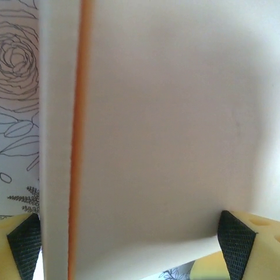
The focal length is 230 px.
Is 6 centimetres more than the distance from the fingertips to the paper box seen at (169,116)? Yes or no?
yes
